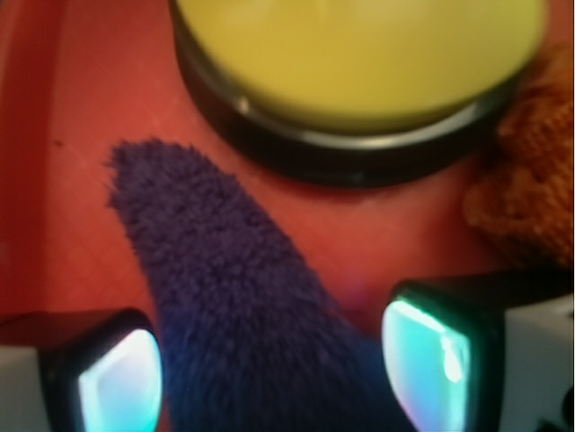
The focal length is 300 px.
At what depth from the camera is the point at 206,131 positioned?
80mm

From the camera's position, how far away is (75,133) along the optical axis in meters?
0.085

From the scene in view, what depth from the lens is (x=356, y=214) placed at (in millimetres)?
76

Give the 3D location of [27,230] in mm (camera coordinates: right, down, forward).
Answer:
(-71, 3, 81)

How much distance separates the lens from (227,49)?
0.054 metres

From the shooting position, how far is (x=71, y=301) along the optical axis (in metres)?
0.084

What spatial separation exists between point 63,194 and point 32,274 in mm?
25

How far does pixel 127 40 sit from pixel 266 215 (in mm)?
68

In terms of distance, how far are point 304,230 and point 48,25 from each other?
4.06 inches

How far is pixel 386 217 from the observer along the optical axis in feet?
0.245

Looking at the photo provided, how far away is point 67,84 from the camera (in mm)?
86

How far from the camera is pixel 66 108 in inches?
3.38

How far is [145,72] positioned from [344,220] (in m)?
0.070

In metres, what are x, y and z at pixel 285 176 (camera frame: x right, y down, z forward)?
(0.003, -0.011, 0.076)

